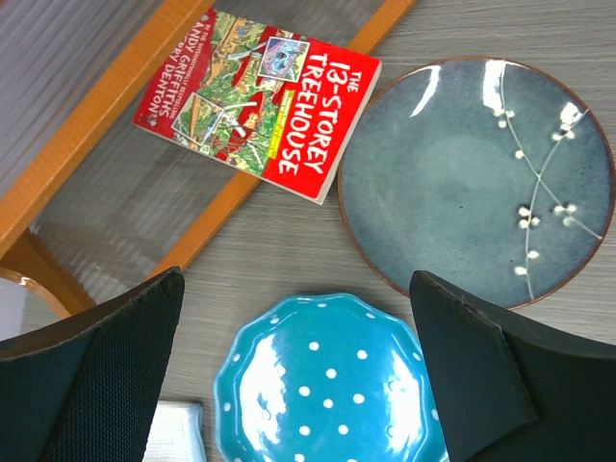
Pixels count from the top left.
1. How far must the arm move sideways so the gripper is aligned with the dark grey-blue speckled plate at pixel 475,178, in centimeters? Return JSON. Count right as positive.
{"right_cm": 14.7}
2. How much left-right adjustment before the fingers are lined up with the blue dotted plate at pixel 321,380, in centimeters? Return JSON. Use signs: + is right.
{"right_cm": 1.5}
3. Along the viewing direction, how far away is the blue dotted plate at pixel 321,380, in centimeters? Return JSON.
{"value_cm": 32.4}
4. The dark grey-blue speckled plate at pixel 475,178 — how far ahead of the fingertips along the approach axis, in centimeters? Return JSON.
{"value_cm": 15.8}
